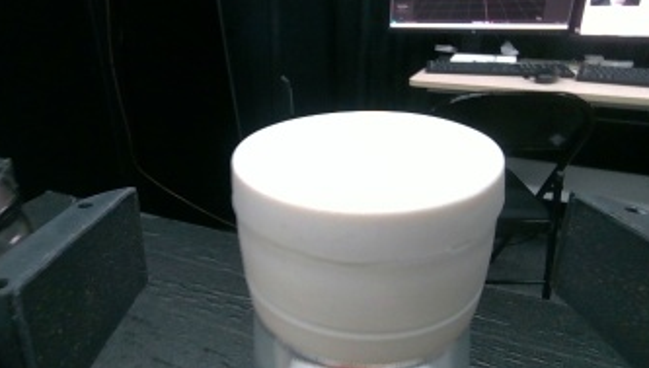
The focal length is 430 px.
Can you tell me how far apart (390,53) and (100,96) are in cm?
135.6

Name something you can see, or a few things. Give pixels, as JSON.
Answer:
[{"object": "white-lidded clear jar", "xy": [367, 230]}]

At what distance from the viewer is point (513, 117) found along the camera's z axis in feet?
3.537

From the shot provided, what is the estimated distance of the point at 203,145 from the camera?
135.3 centimetres

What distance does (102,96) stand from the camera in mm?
1349

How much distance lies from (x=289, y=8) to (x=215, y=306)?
1.441m

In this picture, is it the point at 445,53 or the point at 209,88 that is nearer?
the point at 209,88

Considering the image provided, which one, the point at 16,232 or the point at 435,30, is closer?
the point at 16,232

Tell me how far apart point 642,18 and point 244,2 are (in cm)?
140.1

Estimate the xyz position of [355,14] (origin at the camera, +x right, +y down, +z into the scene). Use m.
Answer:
(0.153, -0.841, 2.079)

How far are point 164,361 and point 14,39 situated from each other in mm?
1096

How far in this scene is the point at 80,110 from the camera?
1.293 metres

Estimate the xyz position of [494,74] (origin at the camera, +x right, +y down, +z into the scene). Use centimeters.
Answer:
(58.7, -38.0, 147.7)

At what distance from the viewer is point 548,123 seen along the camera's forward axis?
1.104m

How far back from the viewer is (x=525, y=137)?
1099 mm

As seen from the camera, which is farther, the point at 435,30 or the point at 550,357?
the point at 435,30

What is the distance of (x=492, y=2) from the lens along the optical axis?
1679mm

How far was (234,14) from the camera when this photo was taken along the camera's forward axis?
5.138 ft
